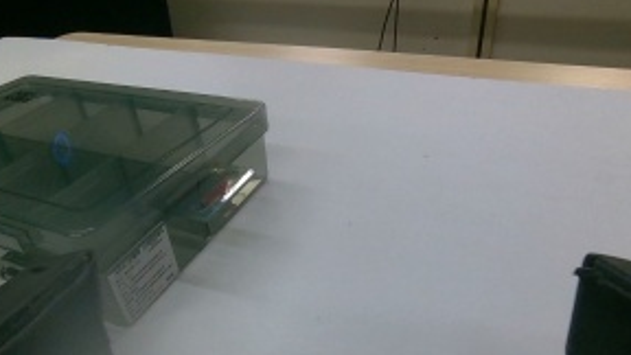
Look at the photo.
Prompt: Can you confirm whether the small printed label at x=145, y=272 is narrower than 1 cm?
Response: no

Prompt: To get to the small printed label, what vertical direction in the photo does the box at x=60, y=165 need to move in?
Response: down

